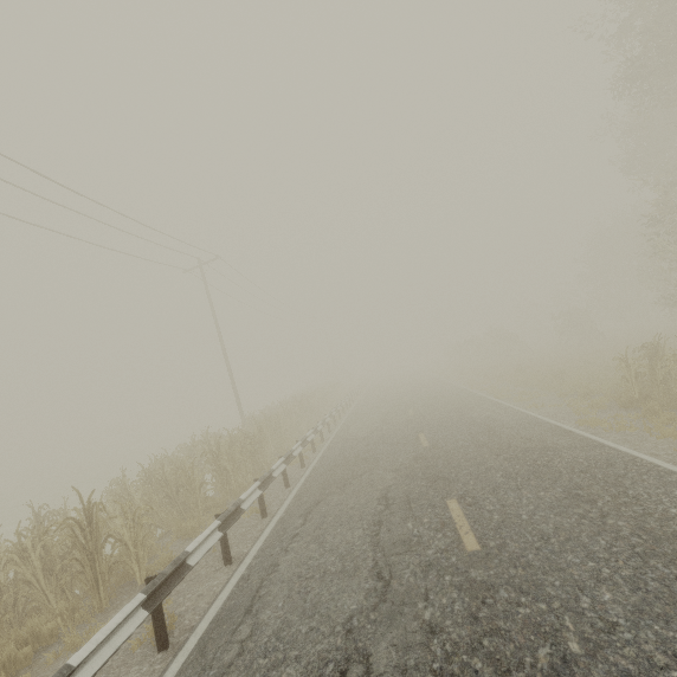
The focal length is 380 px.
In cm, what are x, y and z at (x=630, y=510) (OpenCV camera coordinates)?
(394, 232, 506)

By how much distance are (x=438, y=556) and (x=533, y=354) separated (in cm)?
3182

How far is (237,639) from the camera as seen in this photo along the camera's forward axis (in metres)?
4.46

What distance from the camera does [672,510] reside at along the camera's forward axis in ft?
15.9

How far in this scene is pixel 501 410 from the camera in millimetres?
13660

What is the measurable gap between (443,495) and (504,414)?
6.83 metres

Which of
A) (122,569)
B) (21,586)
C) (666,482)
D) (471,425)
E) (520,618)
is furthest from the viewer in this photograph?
(471,425)

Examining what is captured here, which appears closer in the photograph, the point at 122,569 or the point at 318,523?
the point at 318,523

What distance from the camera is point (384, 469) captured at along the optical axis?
9.54m

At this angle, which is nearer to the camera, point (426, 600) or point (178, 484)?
point (426, 600)

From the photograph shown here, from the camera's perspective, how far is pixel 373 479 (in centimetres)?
892

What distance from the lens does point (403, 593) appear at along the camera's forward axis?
443cm

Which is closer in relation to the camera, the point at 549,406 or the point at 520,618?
the point at 520,618

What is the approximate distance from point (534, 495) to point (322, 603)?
3737 millimetres

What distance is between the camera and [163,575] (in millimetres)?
4829

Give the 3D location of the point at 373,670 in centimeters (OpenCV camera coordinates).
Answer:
(32, 300, 345)

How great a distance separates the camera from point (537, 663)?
3.08m

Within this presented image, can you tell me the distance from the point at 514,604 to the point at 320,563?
2.84m

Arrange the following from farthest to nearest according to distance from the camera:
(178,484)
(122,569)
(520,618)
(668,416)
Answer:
(178,484), (668,416), (122,569), (520,618)

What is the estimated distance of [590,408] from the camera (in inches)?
460

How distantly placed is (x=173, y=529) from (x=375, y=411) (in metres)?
13.1
